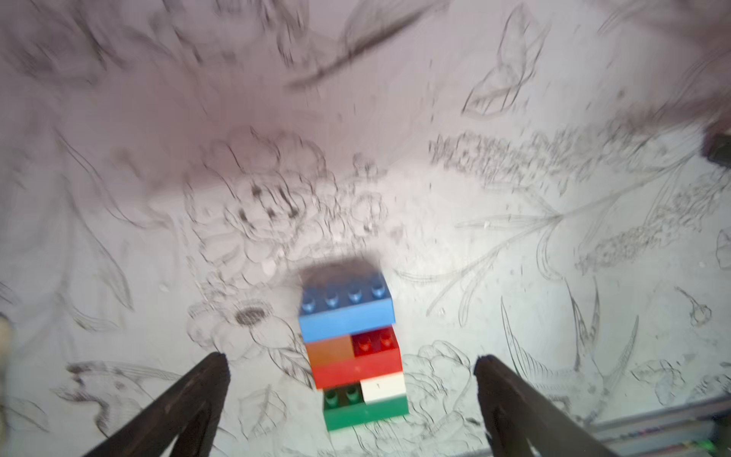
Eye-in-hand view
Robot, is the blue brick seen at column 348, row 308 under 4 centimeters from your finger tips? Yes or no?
No.
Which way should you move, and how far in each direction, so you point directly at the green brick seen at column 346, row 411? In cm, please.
left: 0.5 / down: 11.4
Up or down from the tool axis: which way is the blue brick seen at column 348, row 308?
down
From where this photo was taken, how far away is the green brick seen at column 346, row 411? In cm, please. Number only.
19.0
